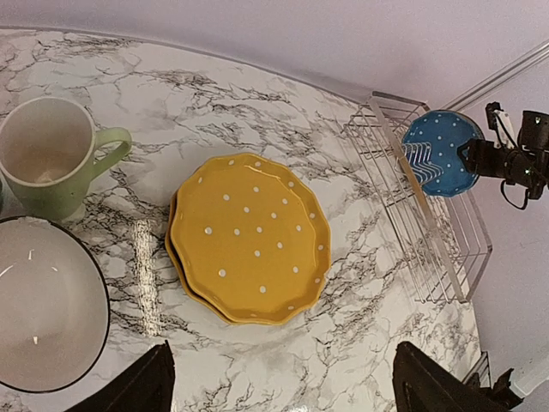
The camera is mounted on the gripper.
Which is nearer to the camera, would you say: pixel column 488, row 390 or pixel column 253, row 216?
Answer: pixel column 253, row 216
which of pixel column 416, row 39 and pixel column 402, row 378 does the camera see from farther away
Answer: pixel column 416, row 39
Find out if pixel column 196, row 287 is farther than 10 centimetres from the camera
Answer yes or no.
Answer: yes
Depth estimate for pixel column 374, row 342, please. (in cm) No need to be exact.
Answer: 40 centimetres
